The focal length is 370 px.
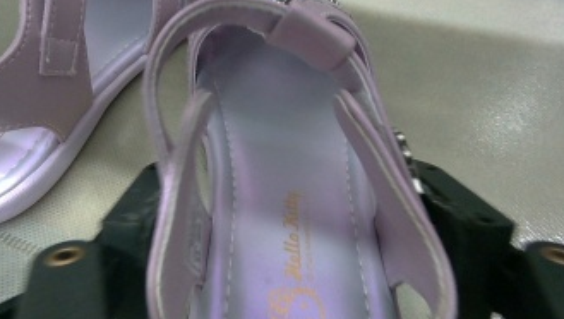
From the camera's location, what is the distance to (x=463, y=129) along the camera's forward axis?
0.152m

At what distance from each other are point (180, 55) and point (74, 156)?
2.60 inches

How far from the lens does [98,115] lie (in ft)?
0.463

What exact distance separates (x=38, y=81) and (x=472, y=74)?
168mm

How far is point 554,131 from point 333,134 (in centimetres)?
10.2

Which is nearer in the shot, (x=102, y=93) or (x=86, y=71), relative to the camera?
(x=86, y=71)

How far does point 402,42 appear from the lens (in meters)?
0.179

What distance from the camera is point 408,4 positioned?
194mm

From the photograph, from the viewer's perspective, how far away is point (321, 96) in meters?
0.115

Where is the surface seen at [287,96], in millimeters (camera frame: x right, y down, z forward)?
(1, -19, 115)

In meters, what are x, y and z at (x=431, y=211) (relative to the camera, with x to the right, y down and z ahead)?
(0.030, 0.011, 0.078)

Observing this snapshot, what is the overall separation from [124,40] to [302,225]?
0.124 meters

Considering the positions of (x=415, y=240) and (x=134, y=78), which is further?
(x=134, y=78)

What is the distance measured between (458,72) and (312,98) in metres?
0.089

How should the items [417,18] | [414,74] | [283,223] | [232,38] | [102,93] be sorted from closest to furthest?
1. [283,223]
2. [232,38]
3. [102,93]
4. [414,74]
5. [417,18]

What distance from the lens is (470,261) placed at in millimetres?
70

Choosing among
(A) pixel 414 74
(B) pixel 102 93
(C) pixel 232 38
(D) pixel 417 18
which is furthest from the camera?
(D) pixel 417 18

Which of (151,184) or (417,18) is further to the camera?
(417,18)

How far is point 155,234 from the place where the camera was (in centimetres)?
6.9

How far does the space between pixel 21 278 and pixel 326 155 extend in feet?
0.331

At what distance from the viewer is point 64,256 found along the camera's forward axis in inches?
2.44

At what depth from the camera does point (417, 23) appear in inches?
7.33

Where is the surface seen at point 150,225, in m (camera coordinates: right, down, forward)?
(-0.026, 0.013, 0.070)
